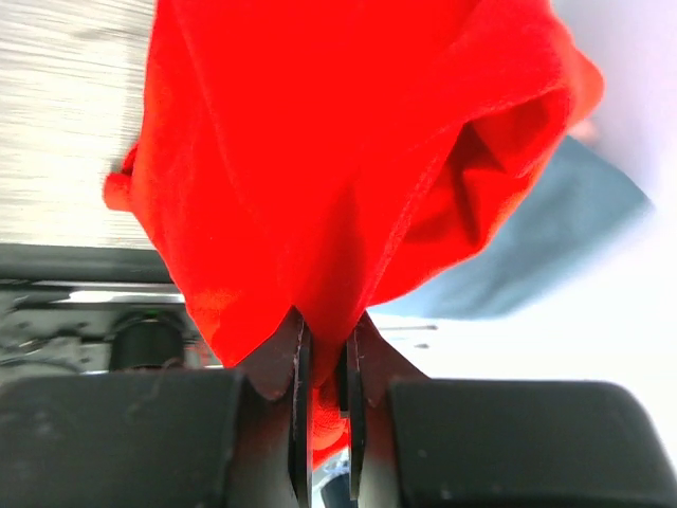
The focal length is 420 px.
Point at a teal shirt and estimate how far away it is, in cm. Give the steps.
Pixel: (529, 265)
Opposite edges: (444, 317), (615, 167)
Size in the image = sqrt((615 - 444)**2 + (317 - 167)**2) = 227 px
Physical size ~ 19.1 cm
Distance = focal length * physical size / size in the image = 420 * 19.1 / 227 = 35.3 cm
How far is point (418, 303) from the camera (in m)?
0.387
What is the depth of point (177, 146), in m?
0.234
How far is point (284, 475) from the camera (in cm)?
6.6
